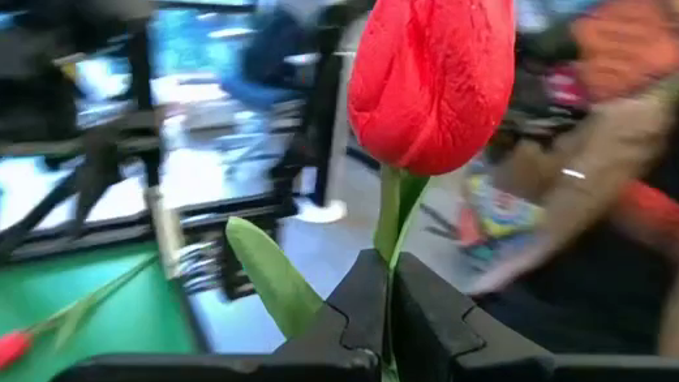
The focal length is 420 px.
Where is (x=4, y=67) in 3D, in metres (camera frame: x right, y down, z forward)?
(-0.209, -0.077, 0.268)

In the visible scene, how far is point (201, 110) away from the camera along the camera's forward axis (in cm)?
322.4

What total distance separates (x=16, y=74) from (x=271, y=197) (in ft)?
2.003

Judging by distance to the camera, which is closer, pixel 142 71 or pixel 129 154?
pixel 129 154

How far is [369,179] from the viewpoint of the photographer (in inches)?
116.55

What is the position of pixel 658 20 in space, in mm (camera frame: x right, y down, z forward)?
(1047, -560, 1353)

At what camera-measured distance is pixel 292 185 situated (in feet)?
2.791

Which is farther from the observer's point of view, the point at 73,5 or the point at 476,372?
the point at 73,5

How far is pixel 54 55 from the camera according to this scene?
1.001ft

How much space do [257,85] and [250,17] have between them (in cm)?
102.2

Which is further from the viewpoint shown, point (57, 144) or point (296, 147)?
point (296, 147)

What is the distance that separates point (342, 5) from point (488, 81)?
24.62 inches

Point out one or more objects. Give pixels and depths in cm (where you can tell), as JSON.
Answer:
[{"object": "tan sleeve", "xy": [607, 193]}, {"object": "bright red tulip", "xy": [432, 64], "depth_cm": 8.8}]

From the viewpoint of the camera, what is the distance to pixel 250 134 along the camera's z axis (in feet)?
10.654

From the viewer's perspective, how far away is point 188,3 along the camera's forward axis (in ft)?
10.689

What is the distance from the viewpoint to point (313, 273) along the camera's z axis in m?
1.999

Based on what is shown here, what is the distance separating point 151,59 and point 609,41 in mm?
1528

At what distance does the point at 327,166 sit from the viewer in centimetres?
236.5
